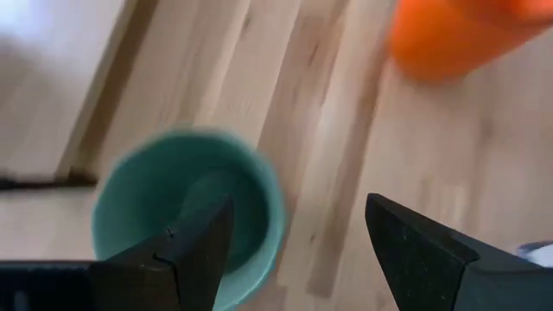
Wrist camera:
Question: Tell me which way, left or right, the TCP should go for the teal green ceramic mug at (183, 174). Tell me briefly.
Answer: Easy: left.

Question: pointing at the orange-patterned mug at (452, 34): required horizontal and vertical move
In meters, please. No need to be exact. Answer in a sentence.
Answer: Jog 0.10 m right and 0.07 m up.

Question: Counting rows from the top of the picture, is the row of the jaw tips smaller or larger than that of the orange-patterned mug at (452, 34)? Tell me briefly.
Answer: The row number is larger for the jaw tips.

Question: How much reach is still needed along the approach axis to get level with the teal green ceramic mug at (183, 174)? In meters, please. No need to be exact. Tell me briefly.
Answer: About 0.07 m.

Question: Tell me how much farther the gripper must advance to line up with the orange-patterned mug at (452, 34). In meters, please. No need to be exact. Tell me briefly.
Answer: 0.09 m or so.

